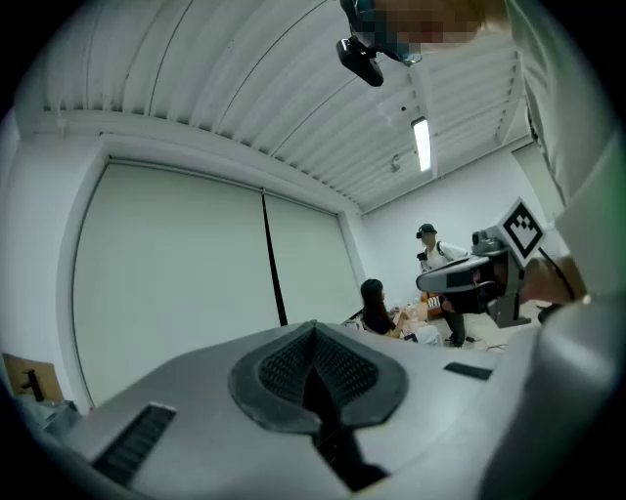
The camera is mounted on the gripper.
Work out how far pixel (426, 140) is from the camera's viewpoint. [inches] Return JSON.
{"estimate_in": 52.8}
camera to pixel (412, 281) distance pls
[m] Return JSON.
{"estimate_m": 3.020}
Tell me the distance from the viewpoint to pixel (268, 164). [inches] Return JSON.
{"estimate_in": 67.1}
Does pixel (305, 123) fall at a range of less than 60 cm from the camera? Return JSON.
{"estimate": false}
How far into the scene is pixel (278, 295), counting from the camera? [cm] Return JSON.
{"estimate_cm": 153.9}
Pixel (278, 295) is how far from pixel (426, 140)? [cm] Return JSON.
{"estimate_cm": 266.0}
